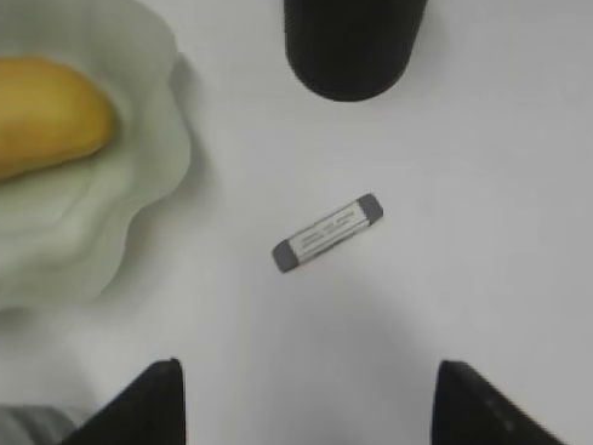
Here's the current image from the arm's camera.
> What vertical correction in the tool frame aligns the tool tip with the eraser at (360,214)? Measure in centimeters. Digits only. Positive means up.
-2.8
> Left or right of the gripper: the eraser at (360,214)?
right
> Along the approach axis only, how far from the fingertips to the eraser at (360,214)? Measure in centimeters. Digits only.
21.8
